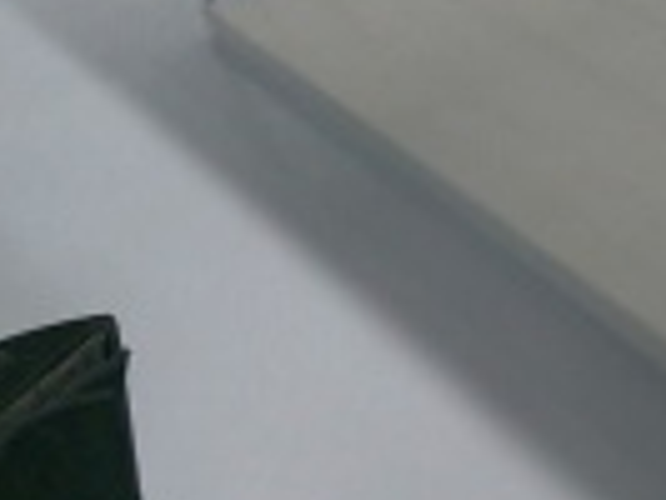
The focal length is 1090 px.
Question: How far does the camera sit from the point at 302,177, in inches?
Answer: 13.6 in

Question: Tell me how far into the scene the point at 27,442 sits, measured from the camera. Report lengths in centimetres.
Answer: 7.8 cm

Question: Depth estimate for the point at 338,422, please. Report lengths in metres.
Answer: 0.277 m

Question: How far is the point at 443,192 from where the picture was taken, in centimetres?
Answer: 31.4 cm

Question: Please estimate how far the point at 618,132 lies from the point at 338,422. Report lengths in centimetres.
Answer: 12.0 cm

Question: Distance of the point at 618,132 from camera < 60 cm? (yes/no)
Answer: yes

